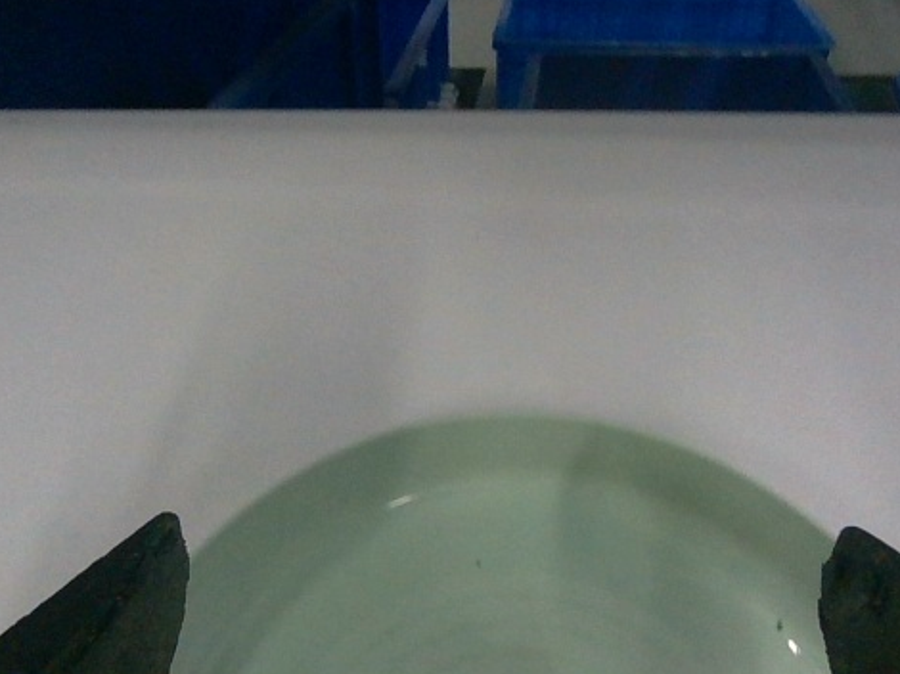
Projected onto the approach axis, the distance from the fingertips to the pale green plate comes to 7.0 cm.
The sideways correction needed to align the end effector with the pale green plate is 0.4 cm to the left.
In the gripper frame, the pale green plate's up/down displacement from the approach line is 7.4 cm down.
